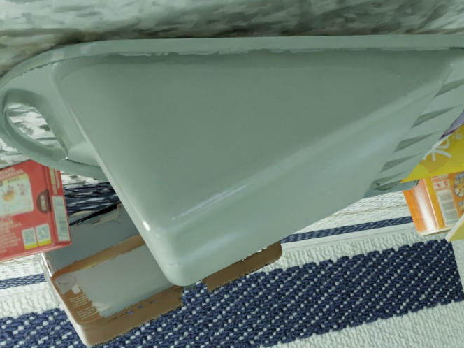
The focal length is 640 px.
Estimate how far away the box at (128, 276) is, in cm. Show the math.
Opposite edges: (80, 338), (280, 242)
Actual size ≈ 21.0 cm
Apparent size = √((280 − 80)² + (338 − 242)²) = 222 px
Depth = focal length × actual size / apparent size = 640 × 21.0 / 222 = 60.5 cm
